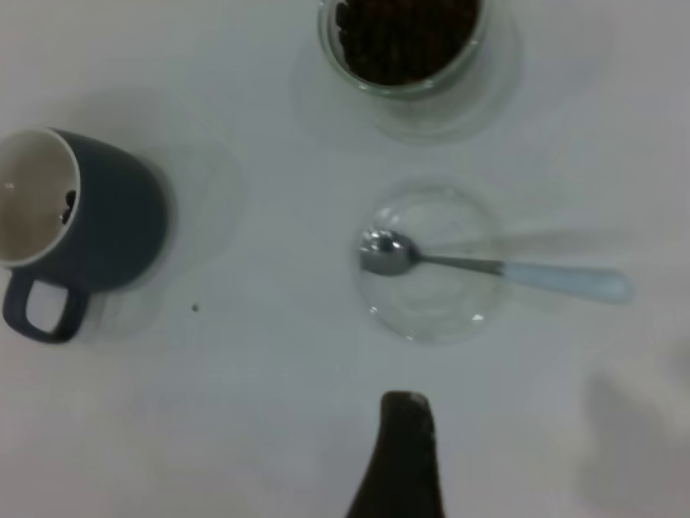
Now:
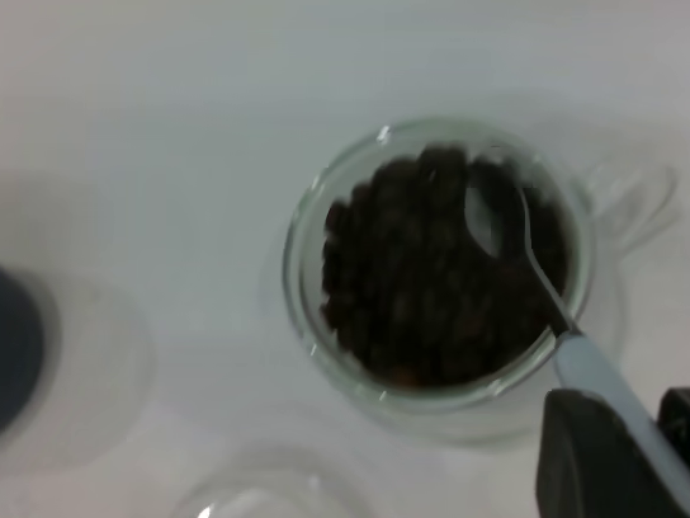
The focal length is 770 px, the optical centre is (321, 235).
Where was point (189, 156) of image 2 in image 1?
[210, 45]
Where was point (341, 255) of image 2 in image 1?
[350, 38]
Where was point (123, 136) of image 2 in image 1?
[157, 49]
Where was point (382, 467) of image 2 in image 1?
[408, 172]
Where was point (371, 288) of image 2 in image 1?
[373, 51]
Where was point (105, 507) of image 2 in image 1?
[245, 268]
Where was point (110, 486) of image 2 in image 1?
[244, 256]
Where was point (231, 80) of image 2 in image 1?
out of view
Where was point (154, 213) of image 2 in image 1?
[201, 90]
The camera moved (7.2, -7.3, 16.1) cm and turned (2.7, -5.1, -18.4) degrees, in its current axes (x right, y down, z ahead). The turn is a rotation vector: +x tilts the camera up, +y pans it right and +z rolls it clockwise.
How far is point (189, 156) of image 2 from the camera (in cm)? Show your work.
Match in image 1: (210, 45)
Lens distortion: small
With the camera's turn undone = (210, 45) rotated by (-2.7, 5.1, 18.4) degrees = (338, 69)
Disparity in x = 338 − 189 = 149 px
Pixels from centre = 338 − 321 = 17 px
Depth = (focal length × move right − pixels from centre × move ahead) ÷ disparity = (770 × 7.2 − 17 × 16.1) ÷ 149 = (5544 − 273.7) ÷ 149 = 5270.3 ÷ 149 = 35.4 cm
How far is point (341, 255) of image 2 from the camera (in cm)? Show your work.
Match in image 1: (350, 38)
Lens distortion: small
With the camera's turn undone = (350, 38) rotated by (-2.7, 5.1, 18.4) degrees = (472, 104)
Disparity in y = 104 − 255 = -151 px
Pixels from centre = 104 − 235 = -131 px
Depth = (focal length × move down − pixels from centre × move ahead) ÷ disparity = (770 × (-7.3) − (-131) × 16.1) ÷ (-151) = (-5621 − (-2109.1)) ÷ (-151) = -3511.9 ÷ (-151) = 23.3 cm
